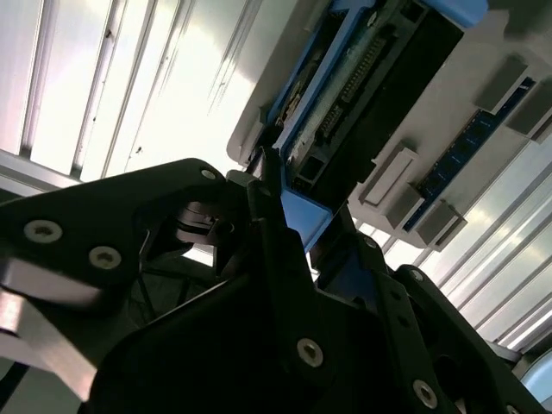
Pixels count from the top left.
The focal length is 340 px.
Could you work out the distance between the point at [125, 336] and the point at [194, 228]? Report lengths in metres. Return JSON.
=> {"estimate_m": 0.048}
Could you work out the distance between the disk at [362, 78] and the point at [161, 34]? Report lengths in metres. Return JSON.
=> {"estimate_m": 0.183}
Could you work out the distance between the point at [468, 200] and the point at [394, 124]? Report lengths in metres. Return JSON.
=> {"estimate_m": 0.234}
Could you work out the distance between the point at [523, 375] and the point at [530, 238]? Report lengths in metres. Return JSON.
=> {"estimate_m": 0.177}
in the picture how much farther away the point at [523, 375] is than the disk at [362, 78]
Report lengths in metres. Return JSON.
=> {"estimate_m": 0.278}
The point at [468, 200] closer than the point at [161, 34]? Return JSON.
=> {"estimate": false}
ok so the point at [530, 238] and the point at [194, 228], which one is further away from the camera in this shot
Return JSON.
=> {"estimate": "point at [530, 238]"}
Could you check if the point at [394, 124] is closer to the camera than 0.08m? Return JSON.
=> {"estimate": false}
